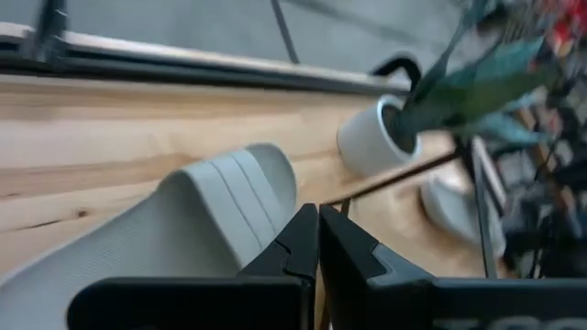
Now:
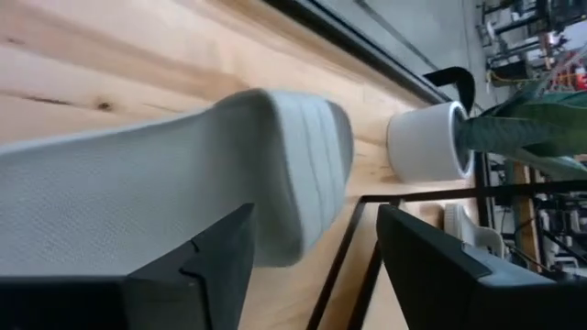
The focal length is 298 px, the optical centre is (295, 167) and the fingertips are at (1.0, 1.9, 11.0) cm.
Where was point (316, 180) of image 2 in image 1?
[246, 218]
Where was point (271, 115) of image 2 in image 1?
[192, 186]
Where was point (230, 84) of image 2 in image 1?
[174, 161]
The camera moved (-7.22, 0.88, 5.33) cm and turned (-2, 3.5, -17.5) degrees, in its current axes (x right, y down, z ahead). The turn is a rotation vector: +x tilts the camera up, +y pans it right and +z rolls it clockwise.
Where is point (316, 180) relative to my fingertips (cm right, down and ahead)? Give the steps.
Same point in image 1: (246, 218)
Lens distortion: small
With the camera's turn undone = (246, 218) rotated by (2, -3.5, 17.5) degrees = (216, 188)
Shift in x = 216 - 316 = -100 px
Pixels from centre = 216 - 295 = -79 px
Depth = (focal length · move right - pixels from centre · move ahead) / shift = (298 · (-7.22) - (-79) · 5.33) / (-100) = (-2151.56 - (-421.07)) / (-100) = -1730.49 / (-100) = 17.3 cm
Right of the camera = (x - centre x) · depth / focal length = (316 - 295) · 17.3 / 298 = 1.2 cm
Down from the camera = (y - centre y) · depth / focal length = (180 - 167) · 17.3 / 298 = 0.8 cm
Offset = (right, down, depth) - fingertips = (1.2, 0.8, 17.3) - (1.0, 1.9, 11.0) = (0.2, -1.1, 6.3) cm
Would closing now pinch that exact spot? no
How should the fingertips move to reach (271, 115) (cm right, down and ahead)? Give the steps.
Same point in image 1: (192, 186)
Lens distortion: small
With the camera's turn undone = (192, 186) rotated by (2, -3.5, 17.5) degrees = (172, 141)
Shift in x = 172 - 271 = -99 px
Pixels from centre = 172 - 295 = -123 px
Depth = (focal length · move right - pixels from centre · move ahead) / shift = (298 · (-7.22) - (-123) · 5.33) / (-99) = (-2151.56 - (-655.59)) / (-99) = -1495.97 / (-99) = 15.1 cm
Right of the camera = (x - centre x) · depth / focal length = (271 - 295) · 15.1 / 298 = -1.2 cm
Down from the camera = (y - centre y) · depth / focal length = (115 - 167) · 15.1 / 298 = -2.6 cm
Offset = (right, down, depth) - fingertips = (-1.2, -2.6, 15.1) - (1.0, 1.9, 11.0) = (-2.2, -4.5, 4.1) cm
Would closing now pinch that exact spot? no
